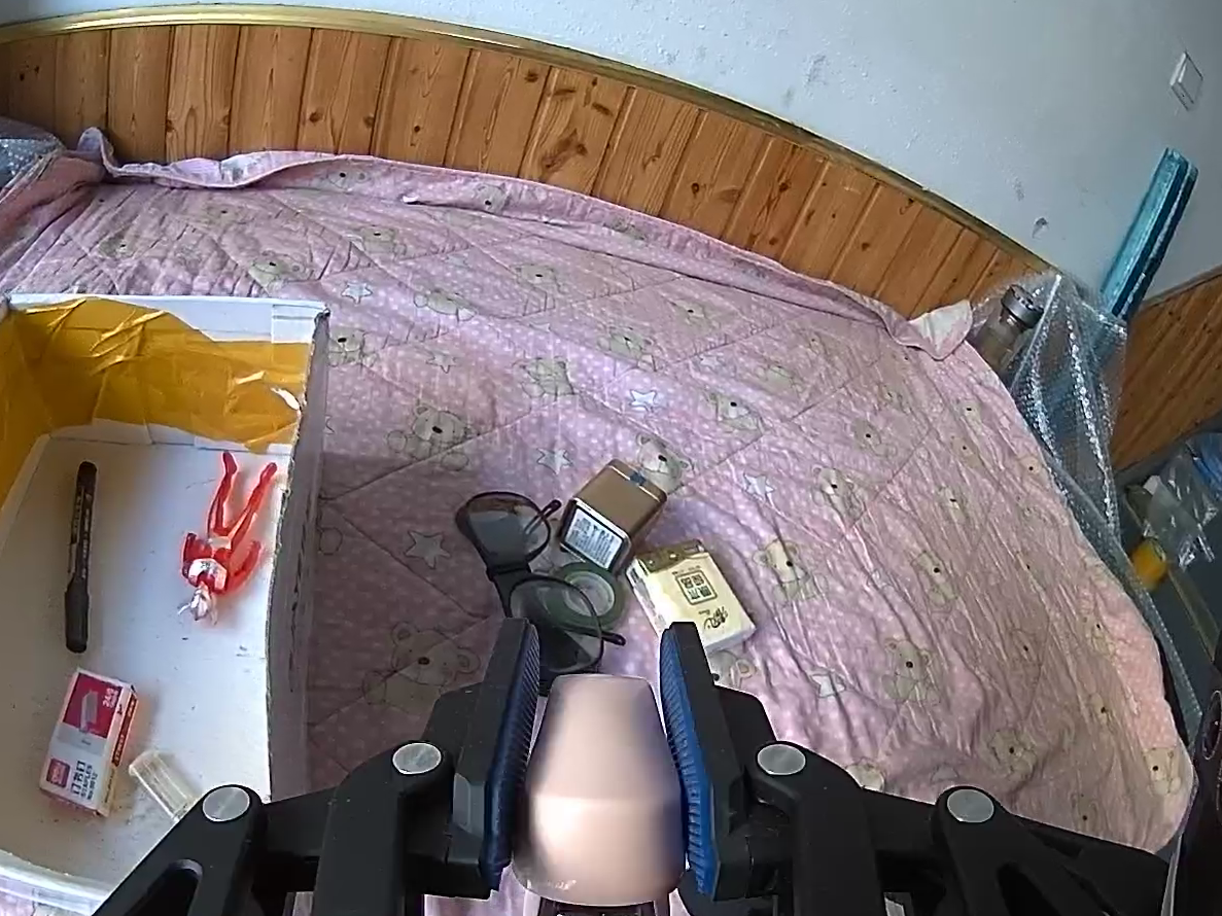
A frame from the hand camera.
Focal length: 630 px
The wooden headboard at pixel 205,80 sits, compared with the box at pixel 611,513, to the left in the photo.
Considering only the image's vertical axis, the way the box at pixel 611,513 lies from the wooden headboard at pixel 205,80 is down.
